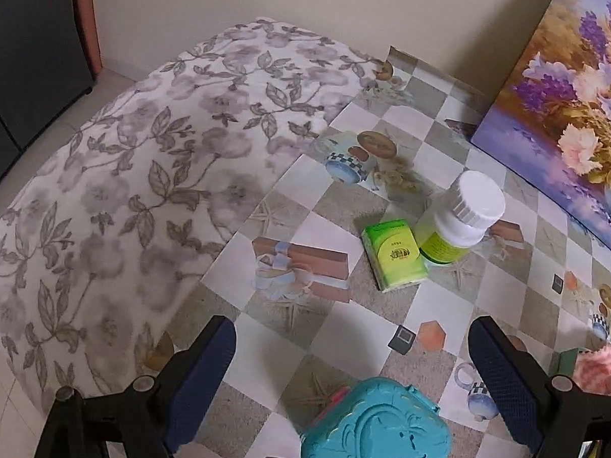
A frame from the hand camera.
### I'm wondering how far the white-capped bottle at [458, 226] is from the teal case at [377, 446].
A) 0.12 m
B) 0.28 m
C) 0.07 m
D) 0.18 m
D)

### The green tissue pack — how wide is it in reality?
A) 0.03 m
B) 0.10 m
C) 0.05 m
C)

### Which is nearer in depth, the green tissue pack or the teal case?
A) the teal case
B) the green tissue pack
A)

